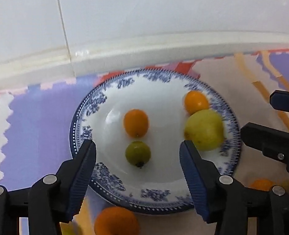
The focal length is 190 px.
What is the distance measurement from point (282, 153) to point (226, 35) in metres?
0.30

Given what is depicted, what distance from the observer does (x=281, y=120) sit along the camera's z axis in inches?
10.25

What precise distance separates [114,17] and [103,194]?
0.768ft

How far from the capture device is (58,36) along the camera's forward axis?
0.24 meters

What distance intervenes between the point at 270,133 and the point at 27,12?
0.994 feet

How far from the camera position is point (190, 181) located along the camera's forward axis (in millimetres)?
98

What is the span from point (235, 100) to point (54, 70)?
0.30 meters

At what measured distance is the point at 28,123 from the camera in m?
0.24

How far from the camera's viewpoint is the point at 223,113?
0.25 m

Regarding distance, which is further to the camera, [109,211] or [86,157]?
[109,211]

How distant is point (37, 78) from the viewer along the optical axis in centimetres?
26.9

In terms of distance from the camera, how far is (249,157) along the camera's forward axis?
8.72 inches

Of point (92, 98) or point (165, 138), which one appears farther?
point (92, 98)

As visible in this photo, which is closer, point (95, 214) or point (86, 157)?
point (86, 157)

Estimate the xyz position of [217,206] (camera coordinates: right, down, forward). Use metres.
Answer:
(0.031, 0.039, 0.071)

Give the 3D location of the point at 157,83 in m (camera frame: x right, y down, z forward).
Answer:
(0.021, -0.052, 0.290)

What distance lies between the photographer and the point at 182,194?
184 millimetres
